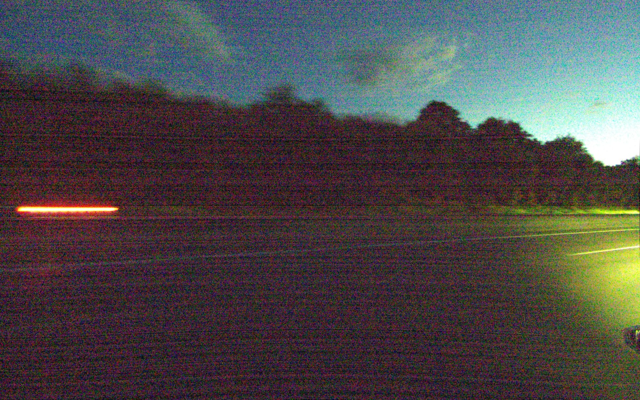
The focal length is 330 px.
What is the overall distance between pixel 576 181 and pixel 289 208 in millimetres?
61174

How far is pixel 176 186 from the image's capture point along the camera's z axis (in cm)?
2984

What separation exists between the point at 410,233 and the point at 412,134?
1277 inches

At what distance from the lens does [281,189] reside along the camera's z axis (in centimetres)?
3711

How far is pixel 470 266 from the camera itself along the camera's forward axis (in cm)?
770

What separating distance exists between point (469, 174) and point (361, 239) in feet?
148

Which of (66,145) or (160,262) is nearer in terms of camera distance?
(160,262)

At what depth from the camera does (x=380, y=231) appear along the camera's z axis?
1259 centimetres

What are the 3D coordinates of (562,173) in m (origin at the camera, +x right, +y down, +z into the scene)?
(42.74, -4.90, 58.38)

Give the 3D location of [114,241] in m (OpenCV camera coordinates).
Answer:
(-5.20, 0.95, 8.21)

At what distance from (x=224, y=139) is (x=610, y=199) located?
3429 inches

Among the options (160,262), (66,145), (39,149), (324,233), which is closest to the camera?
(160,262)

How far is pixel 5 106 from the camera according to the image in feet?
75.2

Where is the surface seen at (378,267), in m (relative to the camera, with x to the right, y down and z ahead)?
(1.27, 1.40, 7.41)

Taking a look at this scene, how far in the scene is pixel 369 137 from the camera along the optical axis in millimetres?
38073

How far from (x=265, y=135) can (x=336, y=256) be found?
26.1 meters

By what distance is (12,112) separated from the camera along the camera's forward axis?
2309 cm

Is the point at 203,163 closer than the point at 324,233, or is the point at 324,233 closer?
the point at 324,233

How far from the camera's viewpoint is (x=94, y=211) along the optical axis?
14.2 meters

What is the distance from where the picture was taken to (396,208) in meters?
40.8

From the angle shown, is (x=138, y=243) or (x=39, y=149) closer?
(x=138, y=243)

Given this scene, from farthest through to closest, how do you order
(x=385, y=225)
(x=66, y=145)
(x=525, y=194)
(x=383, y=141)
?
(x=525, y=194) > (x=383, y=141) > (x=66, y=145) > (x=385, y=225)

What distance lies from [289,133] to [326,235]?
78.0 ft
